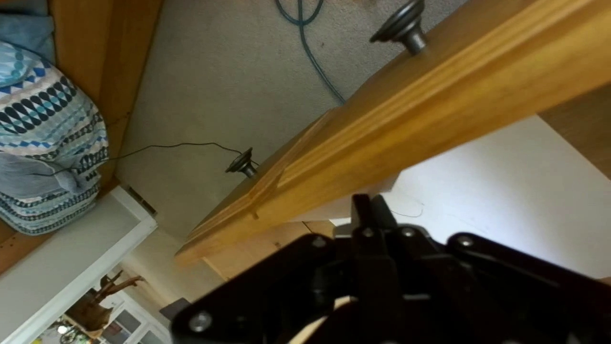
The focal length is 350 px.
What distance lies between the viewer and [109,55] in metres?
1.06

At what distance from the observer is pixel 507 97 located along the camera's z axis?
0.287ft

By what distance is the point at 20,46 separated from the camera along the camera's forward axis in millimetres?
731

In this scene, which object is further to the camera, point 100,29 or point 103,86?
point 103,86

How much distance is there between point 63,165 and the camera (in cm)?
132.7

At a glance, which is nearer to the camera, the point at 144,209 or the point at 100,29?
the point at 100,29

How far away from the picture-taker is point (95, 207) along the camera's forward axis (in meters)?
2.58

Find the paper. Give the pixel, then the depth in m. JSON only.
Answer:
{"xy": [496, 191], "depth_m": 0.238}

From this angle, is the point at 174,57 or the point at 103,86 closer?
the point at 103,86

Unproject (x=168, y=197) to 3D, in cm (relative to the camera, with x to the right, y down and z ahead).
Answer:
(-91.0, 15.6, 229.8)

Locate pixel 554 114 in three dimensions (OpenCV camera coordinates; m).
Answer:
(0.132, -0.032, 0.188)

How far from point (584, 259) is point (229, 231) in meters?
0.24

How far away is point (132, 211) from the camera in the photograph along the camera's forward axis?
2736mm

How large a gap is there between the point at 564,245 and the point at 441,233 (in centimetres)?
8.3

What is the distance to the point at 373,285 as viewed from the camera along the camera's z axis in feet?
0.30

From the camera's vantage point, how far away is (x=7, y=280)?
2128 mm

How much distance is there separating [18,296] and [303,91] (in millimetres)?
2256

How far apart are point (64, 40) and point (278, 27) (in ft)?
1.77
